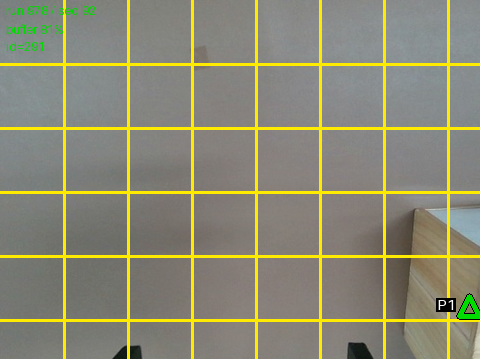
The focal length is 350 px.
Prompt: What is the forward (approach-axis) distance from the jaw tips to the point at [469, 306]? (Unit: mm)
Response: 249

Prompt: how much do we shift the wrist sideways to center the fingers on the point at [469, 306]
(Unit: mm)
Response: right 252

